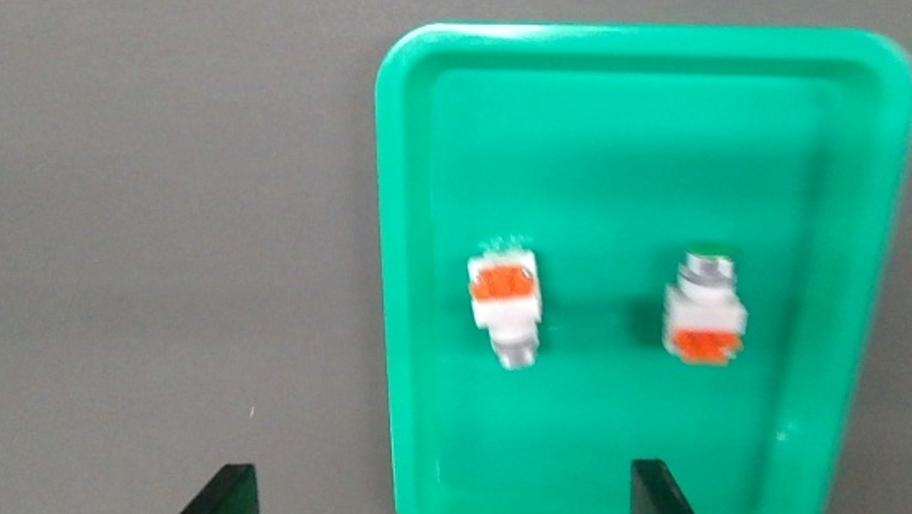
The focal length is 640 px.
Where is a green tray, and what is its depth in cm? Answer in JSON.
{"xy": [598, 147], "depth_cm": 35.0}
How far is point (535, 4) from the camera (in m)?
0.33
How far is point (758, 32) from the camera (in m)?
0.30
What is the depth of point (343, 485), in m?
0.45
